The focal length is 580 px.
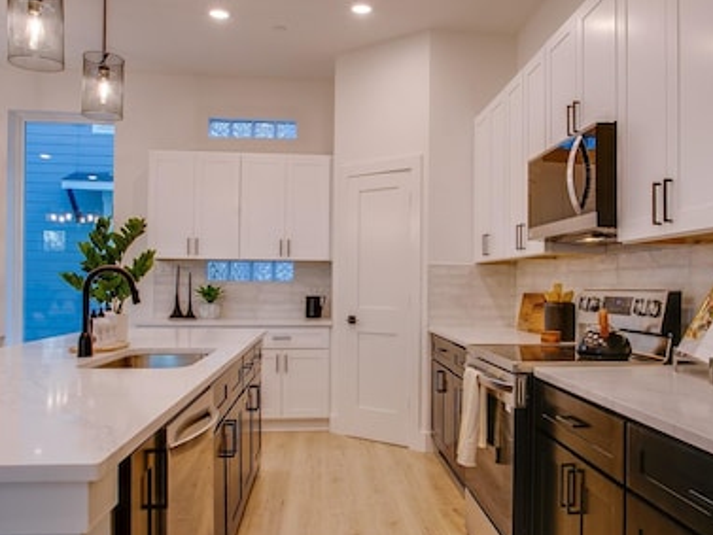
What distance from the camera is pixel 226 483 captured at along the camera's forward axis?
235 centimetres

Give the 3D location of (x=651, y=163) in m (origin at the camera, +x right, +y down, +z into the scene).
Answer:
(1.03, -0.36, 2.00)

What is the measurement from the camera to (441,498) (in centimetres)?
330

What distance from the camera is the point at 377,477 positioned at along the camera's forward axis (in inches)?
146

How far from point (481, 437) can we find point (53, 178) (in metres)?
5.07

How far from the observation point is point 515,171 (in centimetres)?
346

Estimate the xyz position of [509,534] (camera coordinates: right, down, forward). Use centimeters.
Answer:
(58, 100, 212)

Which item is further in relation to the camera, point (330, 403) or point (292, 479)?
point (330, 403)

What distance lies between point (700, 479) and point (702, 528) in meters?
0.10

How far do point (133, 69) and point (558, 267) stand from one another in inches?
169

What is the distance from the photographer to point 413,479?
12.0ft

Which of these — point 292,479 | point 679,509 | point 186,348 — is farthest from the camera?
point 292,479

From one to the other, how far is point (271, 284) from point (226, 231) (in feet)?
2.19

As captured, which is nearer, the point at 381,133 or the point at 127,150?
the point at 381,133

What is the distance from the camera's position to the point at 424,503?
3.22m

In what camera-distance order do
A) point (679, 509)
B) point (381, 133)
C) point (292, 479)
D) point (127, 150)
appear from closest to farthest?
point (679, 509), point (292, 479), point (381, 133), point (127, 150)

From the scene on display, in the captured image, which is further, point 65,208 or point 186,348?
point 65,208

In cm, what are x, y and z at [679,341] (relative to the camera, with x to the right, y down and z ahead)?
(127, 29, 221)

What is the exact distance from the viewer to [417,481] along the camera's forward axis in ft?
11.9

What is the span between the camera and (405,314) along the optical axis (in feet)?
14.6

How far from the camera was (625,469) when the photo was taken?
1.44m

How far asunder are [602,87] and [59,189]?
5.18 m

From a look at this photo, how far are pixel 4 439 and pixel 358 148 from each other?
4.06 metres
